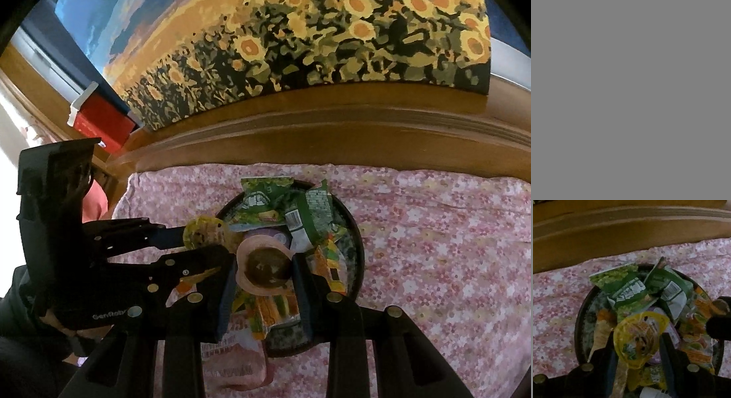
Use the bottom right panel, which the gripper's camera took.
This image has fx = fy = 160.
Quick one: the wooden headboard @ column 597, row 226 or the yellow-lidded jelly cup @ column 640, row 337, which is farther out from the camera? the wooden headboard
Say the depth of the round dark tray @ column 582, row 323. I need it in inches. 6.2 in
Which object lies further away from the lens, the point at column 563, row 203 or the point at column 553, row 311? the point at column 553, row 311
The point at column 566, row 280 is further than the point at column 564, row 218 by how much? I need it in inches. 1.5 in
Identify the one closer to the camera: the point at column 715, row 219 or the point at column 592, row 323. the point at column 592, row 323
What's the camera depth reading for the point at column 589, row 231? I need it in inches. 5.6 in
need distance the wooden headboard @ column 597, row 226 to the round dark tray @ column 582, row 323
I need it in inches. 3.8 in
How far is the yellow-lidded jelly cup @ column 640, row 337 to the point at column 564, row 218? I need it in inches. 4.9 in
